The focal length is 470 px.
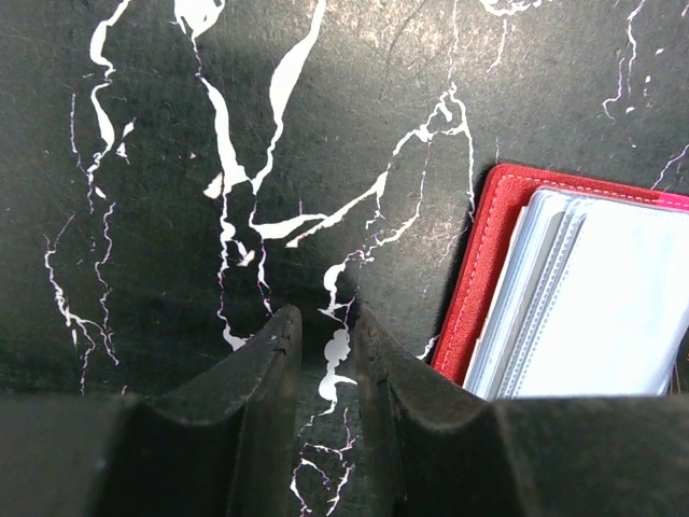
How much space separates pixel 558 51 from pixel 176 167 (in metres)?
0.112

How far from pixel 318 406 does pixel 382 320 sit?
4.0 cm

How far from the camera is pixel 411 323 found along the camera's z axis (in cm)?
15.8

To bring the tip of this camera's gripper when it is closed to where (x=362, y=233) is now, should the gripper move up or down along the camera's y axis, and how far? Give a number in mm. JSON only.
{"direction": "up", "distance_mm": 27}

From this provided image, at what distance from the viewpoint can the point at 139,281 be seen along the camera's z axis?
0.140 m

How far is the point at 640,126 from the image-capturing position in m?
0.143

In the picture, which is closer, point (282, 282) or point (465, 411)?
point (465, 411)

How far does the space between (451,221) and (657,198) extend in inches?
2.67

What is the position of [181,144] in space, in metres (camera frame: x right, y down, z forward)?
(-0.045, -0.031, 0.127)

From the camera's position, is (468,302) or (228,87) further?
(468,302)

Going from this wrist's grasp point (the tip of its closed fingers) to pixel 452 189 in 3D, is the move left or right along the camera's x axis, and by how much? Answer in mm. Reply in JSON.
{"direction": "right", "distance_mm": 39}

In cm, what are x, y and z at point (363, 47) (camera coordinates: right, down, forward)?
(0.5, -5.6, 12.5)

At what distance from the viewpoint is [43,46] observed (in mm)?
114

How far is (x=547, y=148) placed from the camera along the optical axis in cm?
14.2

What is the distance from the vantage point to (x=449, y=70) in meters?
0.130

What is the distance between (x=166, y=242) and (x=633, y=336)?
0.152m

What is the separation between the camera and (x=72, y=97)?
0.119 m

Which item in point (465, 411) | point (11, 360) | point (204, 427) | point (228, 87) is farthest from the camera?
point (11, 360)

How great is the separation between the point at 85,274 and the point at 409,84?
110 mm

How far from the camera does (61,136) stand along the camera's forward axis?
4.82 inches

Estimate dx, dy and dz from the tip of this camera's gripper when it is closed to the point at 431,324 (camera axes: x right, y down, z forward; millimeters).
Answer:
(36, 3, 10)

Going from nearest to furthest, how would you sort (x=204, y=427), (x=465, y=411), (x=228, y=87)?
(x=204, y=427), (x=465, y=411), (x=228, y=87)

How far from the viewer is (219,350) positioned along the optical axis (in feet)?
0.499

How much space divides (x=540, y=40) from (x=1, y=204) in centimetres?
15.7

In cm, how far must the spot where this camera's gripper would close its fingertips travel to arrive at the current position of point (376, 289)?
1.9

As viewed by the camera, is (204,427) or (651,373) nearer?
(204,427)

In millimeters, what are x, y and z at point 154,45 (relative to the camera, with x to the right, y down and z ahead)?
(-49, -54, 118)
